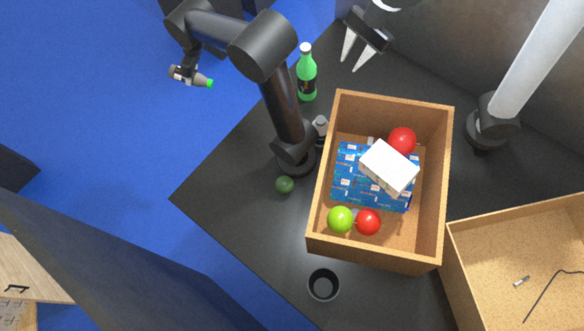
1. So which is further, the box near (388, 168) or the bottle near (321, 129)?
bottle
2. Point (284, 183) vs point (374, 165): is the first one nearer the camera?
no
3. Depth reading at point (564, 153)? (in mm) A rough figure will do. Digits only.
1133
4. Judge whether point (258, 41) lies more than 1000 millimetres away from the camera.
no
